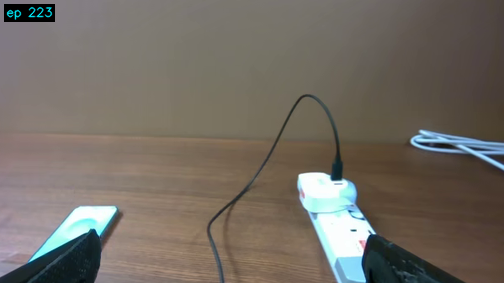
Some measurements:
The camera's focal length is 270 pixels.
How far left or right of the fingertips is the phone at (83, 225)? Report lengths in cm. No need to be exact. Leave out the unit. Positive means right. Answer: -20
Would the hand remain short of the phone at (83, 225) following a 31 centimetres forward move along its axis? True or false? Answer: False
